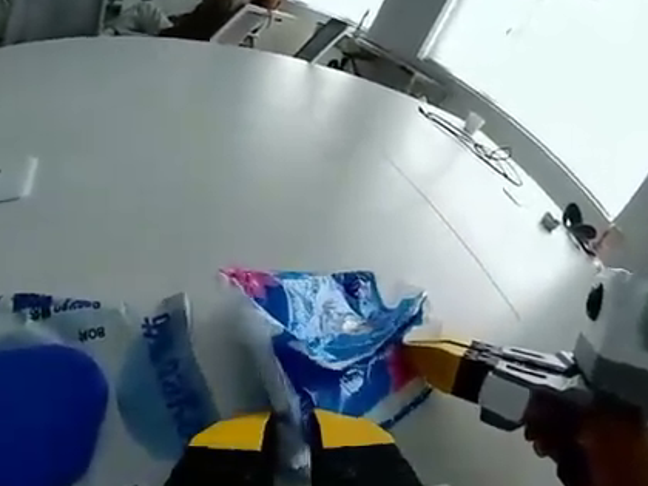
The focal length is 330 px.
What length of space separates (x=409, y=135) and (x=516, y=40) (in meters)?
1.85

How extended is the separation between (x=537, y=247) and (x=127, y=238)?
70.3 centimetres

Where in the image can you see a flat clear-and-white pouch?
[6, 420]

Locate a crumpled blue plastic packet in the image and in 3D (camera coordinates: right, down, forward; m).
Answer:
[330, 334], at (0.004, 0.047, 0.165)

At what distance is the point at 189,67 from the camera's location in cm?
48.5

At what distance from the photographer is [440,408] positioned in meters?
0.20

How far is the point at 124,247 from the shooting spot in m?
0.19

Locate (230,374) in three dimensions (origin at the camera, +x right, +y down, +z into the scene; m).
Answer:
(-0.050, 0.071, 0.162)

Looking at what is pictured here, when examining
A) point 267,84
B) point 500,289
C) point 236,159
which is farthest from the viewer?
point 267,84

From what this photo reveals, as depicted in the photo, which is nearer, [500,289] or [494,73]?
[500,289]

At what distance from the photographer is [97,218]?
0.633ft

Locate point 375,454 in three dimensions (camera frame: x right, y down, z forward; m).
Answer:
(0.016, 0.060, 0.078)

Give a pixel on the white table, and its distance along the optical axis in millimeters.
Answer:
(176, 135), 308 millimeters

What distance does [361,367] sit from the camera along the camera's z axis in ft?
0.54

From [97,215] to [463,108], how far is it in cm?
229.1

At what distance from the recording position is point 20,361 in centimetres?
9.8

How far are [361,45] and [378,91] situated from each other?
180.6cm

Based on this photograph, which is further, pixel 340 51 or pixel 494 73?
pixel 340 51

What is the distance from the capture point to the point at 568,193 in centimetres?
150.1

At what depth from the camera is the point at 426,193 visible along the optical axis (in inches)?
18.20
